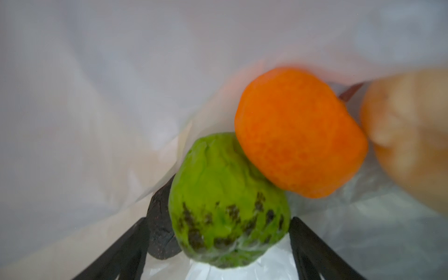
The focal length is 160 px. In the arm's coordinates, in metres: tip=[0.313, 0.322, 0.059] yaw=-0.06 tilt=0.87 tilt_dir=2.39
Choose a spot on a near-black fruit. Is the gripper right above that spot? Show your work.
Near-black fruit: pixel (160, 230)
Going straight down, the gripper lands at: (220, 226)
Error right in the image: about -0.067 m
Error up in the image: about -0.023 m
Image right, in the arm's axes = (cos(yaw), sin(yaw)) = (cos(-0.06), sin(-0.06)) = (0.998, -0.060)
Image up, in the arm's axes = (-sin(yaw), cos(yaw)) = (0.060, 0.998)
Move = error right * image right + error up * image up = -0.067 * (0.998, -0.060) + (-0.023) * (0.060, 0.998) = (-0.068, -0.019) m
New position = tip + move = (0.313, 0.322) + (-0.068, -0.019) = (0.245, 0.303) m
Length of the move = sqrt((-0.068)^2 + (-0.019)^2) = 0.071 m
Lined up (within 0.02 m)? 0.071 >= 0.02, so no
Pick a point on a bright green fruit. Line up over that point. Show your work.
Bright green fruit: pixel (225, 194)
Going straight down, the gripper lands at: (220, 226)
Error right in the image: about 0.022 m
Error up in the image: about 0.027 m
Image right, in the arm's axes = (cos(yaw), sin(yaw)) = (cos(-0.06), sin(-0.06)) = (0.998, -0.060)
Image up, in the arm's axes = (-sin(yaw), cos(yaw)) = (0.060, 0.998)
Move = error right * image right + error up * image up = 0.022 * (0.998, -0.060) + 0.027 * (0.060, 0.998) = (0.024, 0.026) m
New position = tip + move = (0.313, 0.322) + (0.024, 0.026) = (0.337, 0.348) m
Length of the move = sqrt(0.024^2 + 0.026^2) = 0.035 m
Lined up before moving (within 0.02 m)? 0.035 >= 0.02, so no
